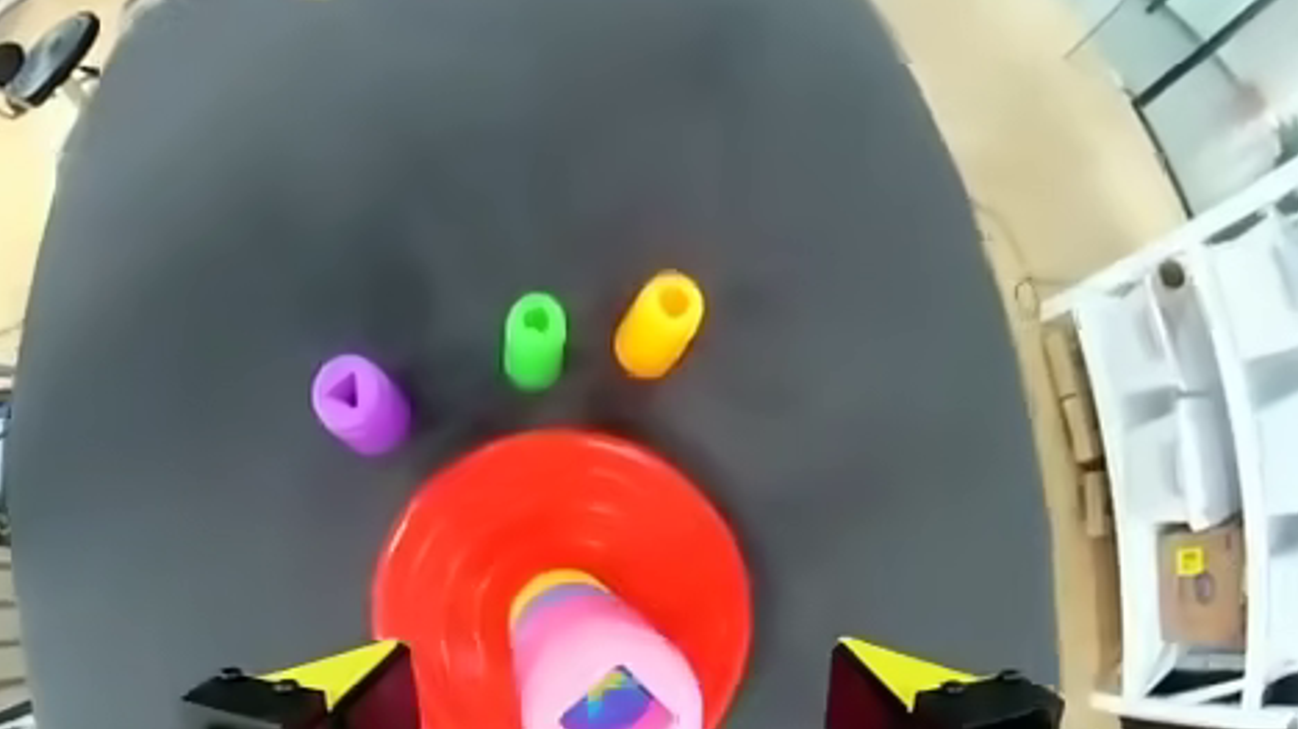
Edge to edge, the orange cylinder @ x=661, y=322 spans 1.2 inches.
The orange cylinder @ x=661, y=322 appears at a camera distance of 9.5 inches.
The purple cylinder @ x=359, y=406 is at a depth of 8.3 inches.
